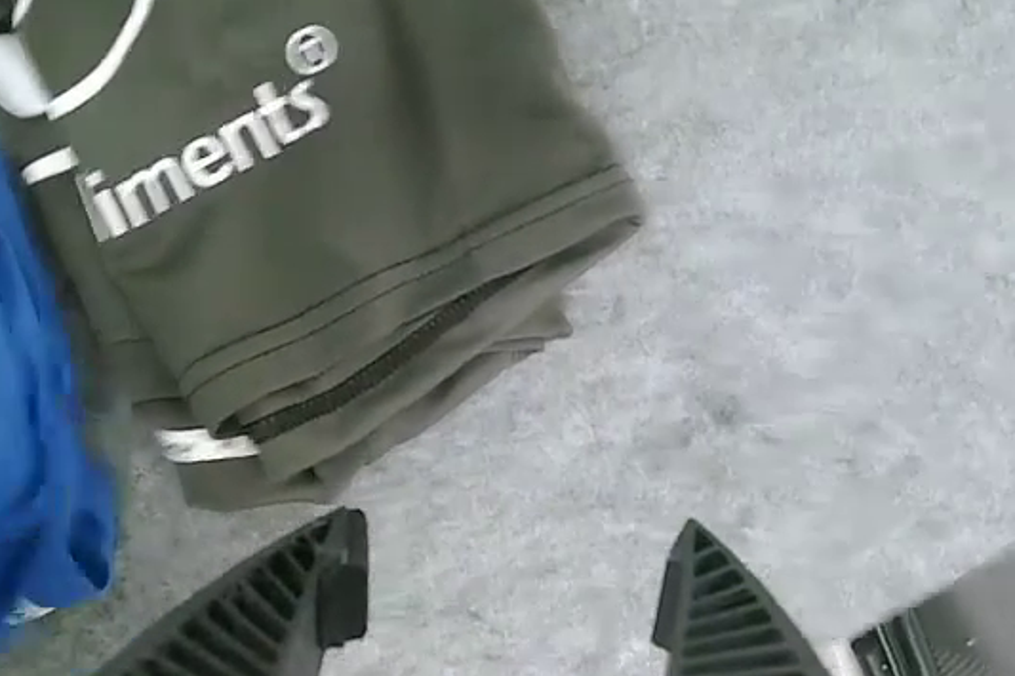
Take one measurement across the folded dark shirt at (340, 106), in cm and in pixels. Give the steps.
True size ~ 15.7 cm
Endpoints: (55, 256), (536, 4)
Apparent size = sqrt((536 - 55)**2 + (256 - 4)**2) = 543 px
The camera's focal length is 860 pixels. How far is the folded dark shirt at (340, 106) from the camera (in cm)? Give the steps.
Depth = focal length * true size / apparent size = 860 * 15.7 / 543 = 24.9 cm
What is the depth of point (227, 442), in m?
0.243
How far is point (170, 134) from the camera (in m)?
0.239
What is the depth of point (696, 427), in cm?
30.8
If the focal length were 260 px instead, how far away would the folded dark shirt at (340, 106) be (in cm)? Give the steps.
Depth = focal length * true size / apparent size = 260 * 15.7 / 543 = 7.5 cm
